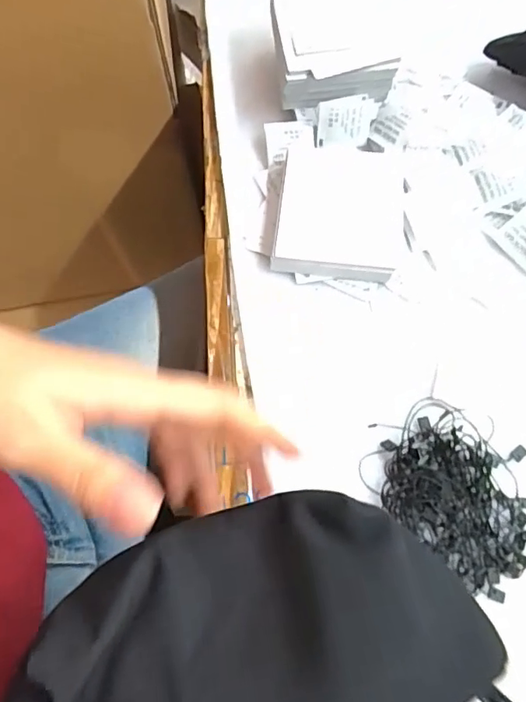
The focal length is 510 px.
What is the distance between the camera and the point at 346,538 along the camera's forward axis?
0.198m

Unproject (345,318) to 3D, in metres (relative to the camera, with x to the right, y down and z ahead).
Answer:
(0.061, -0.025, 0.381)

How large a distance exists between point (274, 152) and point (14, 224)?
336 mm

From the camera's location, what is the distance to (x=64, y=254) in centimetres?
64.9

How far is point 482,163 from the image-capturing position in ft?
1.353

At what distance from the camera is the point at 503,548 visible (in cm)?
32.0

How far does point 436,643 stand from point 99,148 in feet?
1.644

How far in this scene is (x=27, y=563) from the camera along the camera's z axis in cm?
31.6

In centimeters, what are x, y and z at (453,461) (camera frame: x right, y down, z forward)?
(12.0, 6.9, 33.0)

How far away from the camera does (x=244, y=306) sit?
0.386 metres

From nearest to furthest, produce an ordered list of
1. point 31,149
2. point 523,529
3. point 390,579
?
point 390,579, point 523,529, point 31,149

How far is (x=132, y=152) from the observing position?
525 millimetres

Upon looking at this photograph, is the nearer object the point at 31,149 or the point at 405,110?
the point at 405,110

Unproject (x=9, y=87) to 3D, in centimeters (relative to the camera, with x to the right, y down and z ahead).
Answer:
(-21.6, -22.5, 42.3)

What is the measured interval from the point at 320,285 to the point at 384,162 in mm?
117

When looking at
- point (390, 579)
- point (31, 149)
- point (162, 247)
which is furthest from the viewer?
point (162, 247)

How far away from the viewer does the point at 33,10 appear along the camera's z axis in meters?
0.350

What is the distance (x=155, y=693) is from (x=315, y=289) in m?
0.271

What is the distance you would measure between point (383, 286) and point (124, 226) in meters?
0.384

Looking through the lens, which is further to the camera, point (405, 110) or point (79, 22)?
point (405, 110)

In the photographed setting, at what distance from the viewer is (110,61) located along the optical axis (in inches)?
15.84

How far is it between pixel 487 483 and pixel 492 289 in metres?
0.143

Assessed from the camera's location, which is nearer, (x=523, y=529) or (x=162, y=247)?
(x=523, y=529)
